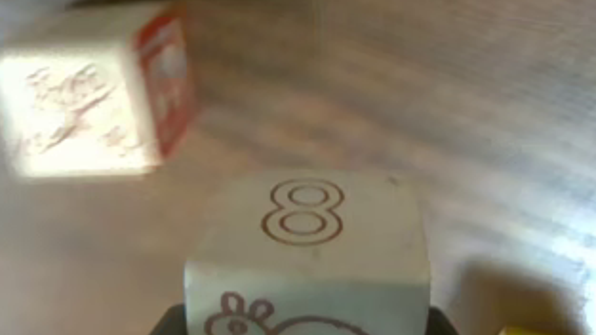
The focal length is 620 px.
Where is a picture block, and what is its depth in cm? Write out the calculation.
Pixel: (305, 267)
Edges: (188, 305), (428, 312)
Apparent size = sqrt((428 - 188)^2 + (312 - 305)^2) = 240 px
Real size: about 3.1 cm
Distance from the camera = focal length * real size / apparent size = 620 * 3.1 / 240 = 8.0 cm
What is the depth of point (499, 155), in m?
0.149
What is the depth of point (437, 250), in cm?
16.2
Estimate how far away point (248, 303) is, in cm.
7.9
